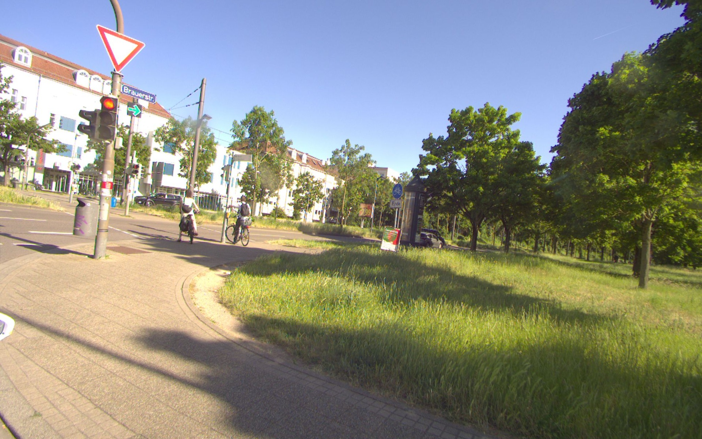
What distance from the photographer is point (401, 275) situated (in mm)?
9137

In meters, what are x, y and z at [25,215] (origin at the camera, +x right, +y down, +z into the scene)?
(-12.39, -0.51, 13.68)

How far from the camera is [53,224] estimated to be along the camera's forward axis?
12339 mm

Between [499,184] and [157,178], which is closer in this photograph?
[499,184]

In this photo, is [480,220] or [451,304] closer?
[451,304]

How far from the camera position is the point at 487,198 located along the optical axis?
76.2 feet

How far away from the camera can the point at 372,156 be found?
3450 centimetres

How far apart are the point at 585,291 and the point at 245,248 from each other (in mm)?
11931

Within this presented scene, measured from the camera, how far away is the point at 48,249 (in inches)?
309

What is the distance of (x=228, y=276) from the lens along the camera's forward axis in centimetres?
756

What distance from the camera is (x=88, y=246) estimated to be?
898 centimetres

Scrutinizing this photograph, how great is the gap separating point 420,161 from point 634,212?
47.6 ft

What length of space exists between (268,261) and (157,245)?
4.03 meters

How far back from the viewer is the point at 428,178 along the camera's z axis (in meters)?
29.8

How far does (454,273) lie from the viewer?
10.9 meters

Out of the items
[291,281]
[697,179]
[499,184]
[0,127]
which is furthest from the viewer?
[0,127]

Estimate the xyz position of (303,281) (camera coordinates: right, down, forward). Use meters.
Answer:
(-0.88, 0.90, 6.49)

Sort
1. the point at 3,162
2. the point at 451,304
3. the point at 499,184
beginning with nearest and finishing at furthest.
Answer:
the point at 451,304, the point at 499,184, the point at 3,162

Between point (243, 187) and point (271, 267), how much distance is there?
50.2 metres

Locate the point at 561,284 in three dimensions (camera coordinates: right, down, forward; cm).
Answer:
(765, 193, 1323)

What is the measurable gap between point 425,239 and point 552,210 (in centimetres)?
1049

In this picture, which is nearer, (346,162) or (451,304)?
(451,304)

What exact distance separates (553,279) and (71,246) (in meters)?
15.5
